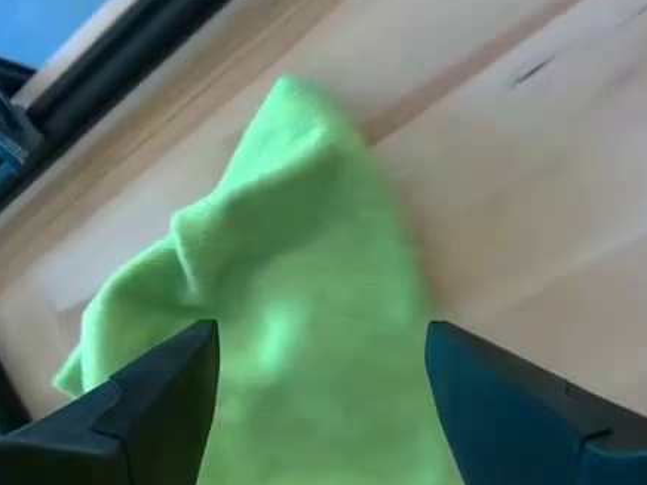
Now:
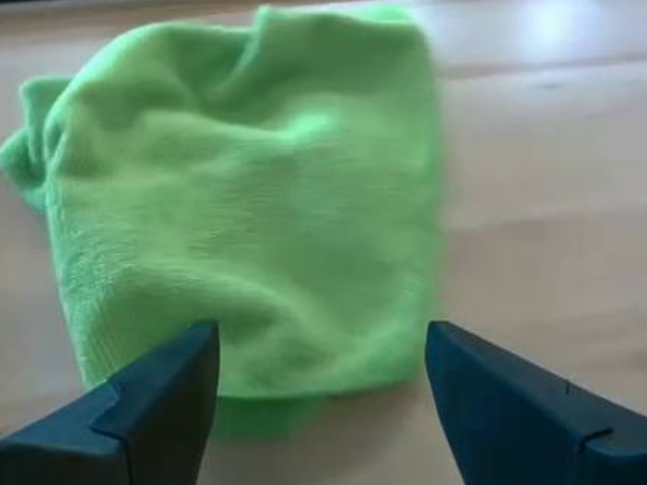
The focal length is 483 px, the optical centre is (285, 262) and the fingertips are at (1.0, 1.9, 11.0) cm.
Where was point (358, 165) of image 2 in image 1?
[339, 352]
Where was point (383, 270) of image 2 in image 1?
[406, 430]
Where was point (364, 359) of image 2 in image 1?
out of view
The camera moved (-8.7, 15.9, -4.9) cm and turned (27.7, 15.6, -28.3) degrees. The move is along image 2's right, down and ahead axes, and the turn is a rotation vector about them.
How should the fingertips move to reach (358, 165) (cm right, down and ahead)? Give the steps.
In image 1: (339, 352)
Lens distortion: small
With the camera's turn undone = (339, 352) rotated by (-27.7, -15.6, 28.3) degrees = (73, 622)
Disparity in y = 622 - 165 = 457 px
Pixels from centre = 622 - 262 = 360 px
Depth = (focal length · move down - pixels from centre · move ahead) / disparity = (483 · 15.9 - 360 · (-4.9)) / 457 = (7679.7 - (-1764)) / 457 = 9443.7 / 457 = 20.7 cm
Right of the camera = (x - centre x) · depth / focal length = (358 - 285) · 20.7 / 483 = 3.1 cm
Down from the camera = (y - centre y) · depth / focal length = (165 - 262) · 20.7 / 483 = -4.2 cm
Offset = (right, down, depth) - fingertips = (3.1, -4.2, 20.7) - (1.0, 1.9, 11.0) = (2.1, -6.1, 9.7) cm
Between the fingers? no
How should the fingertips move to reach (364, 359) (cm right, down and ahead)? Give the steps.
In image 1: out of view, so can't triangulate
Depth by eye ≈ 16.6 cm
Right of the camera = (x - centre x) · depth / focal length = (364 - 285) · 16.6 / 483 = 2.7 cm
Down from the camera = (y - centre y) · depth / focal length = (359 - 262) · 16.6 / 483 = 3.3 cm
Offset = (right, down, depth) - fingertips = (2.7, 3.3, 16.6) - (1.0, 1.9, 11.0) = (1.7, 1.4, 5.6) cm
Between the fingers? no
